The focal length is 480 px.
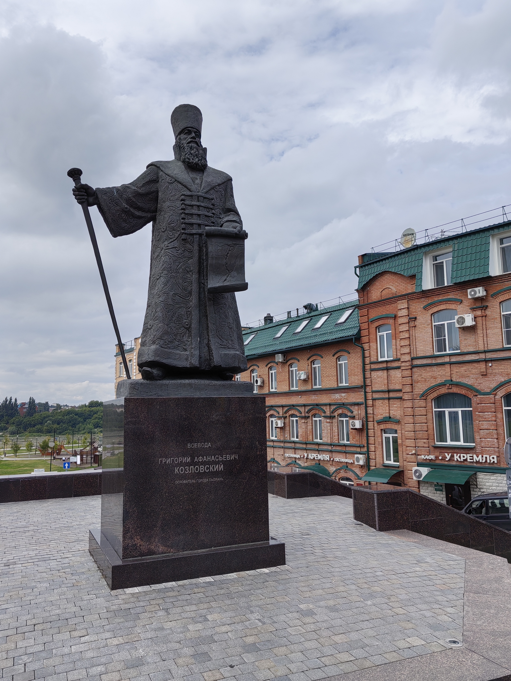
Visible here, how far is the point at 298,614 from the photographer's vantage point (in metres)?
4.14

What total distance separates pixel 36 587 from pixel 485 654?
162 inches

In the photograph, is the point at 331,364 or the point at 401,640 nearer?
the point at 401,640

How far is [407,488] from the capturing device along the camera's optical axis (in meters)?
8.08

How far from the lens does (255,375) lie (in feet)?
98.0

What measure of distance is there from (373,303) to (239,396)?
17.6 m

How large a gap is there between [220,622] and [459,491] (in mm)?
17528

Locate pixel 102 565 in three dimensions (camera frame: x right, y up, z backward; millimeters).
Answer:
(-1656, -2443, -5246)

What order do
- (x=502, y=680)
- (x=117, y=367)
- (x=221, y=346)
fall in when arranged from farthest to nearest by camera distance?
(x=117, y=367)
(x=221, y=346)
(x=502, y=680)

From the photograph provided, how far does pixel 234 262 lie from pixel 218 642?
3884 millimetres

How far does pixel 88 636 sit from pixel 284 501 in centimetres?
737

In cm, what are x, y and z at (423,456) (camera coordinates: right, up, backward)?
(683, -471, -1964)

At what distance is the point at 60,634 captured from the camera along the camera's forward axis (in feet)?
12.3

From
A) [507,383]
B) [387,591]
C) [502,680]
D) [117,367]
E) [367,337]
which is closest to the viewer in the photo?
[502,680]

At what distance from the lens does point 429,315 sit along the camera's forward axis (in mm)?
19953

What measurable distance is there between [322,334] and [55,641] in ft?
73.5

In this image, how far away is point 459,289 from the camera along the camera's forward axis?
1898 cm

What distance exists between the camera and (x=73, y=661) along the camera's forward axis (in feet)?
11.0

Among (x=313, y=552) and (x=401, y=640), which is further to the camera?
(x=313, y=552)

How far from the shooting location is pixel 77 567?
18.2 feet

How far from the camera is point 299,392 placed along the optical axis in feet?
86.0

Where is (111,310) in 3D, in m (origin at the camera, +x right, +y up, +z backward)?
(-1.88, 0.39, -6.32)

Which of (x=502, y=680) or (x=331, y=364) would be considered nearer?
(x=502, y=680)
